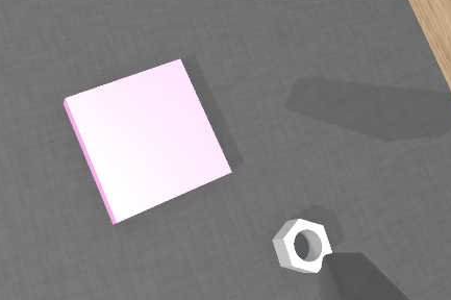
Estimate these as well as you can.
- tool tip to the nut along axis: 110 millimeters
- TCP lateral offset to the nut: 66 millimeters right
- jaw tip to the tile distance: 120 millimeters
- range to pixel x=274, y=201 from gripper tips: 144 millimeters
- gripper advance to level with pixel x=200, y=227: 107 millimeters
